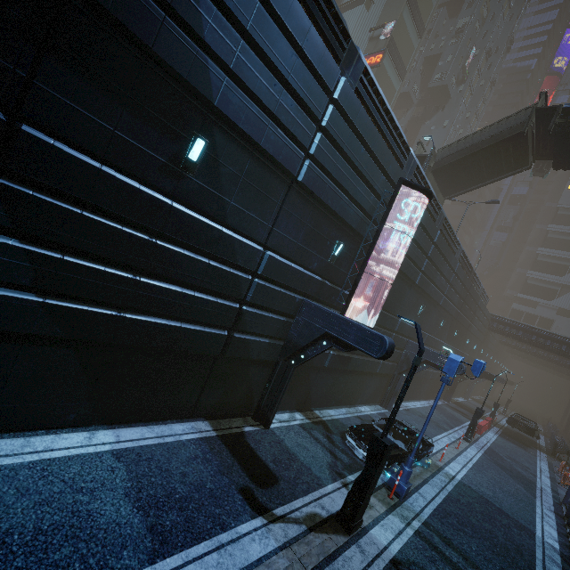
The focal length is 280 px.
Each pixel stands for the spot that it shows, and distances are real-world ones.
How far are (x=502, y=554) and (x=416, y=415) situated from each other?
40.5 feet

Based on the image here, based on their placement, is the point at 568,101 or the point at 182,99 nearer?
the point at 182,99

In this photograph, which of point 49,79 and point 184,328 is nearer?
point 49,79

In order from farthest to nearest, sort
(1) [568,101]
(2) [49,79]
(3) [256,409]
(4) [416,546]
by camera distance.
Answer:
(1) [568,101] → (3) [256,409] → (4) [416,546] → (2) [49,79]

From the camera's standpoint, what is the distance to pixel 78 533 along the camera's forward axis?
15.7ft

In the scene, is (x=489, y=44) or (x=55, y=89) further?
(x=489, y=44)

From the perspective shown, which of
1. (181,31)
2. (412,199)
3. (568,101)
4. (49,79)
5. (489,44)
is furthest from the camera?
(568,101)

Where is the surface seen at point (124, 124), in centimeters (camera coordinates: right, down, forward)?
(-324, -324, 574)

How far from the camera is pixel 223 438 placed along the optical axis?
350 inches

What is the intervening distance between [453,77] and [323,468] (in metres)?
56.6

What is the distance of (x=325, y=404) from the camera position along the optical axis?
1488 centimetres

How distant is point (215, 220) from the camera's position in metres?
7.90

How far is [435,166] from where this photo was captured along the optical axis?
21562 mm

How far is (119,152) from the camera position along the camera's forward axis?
230 inches

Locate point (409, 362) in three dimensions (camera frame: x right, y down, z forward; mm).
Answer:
(8283, 5195, 19000)

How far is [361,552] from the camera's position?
6859 mm

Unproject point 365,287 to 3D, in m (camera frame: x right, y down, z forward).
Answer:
(3.96, 0.11, 14.02)

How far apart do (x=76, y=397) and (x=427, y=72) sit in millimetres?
64672

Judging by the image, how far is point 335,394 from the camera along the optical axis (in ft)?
50.0

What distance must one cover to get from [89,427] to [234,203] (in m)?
6.81

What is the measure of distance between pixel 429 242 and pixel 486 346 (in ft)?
114

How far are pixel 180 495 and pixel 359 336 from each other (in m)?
6.13

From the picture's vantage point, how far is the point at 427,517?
30.9 feet
